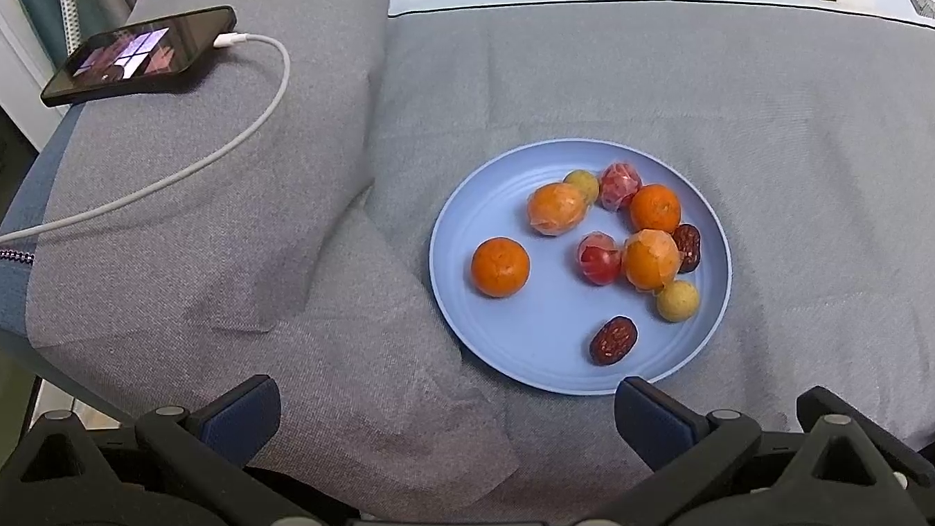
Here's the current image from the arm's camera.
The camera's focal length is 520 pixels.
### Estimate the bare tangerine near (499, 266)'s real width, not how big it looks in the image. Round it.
roughly 4 cm

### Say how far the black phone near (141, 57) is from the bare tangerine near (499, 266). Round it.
Looks like 28 cm.

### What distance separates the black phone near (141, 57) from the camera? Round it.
The depth is 28 cm.

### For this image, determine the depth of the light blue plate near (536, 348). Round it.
About 31 cm.

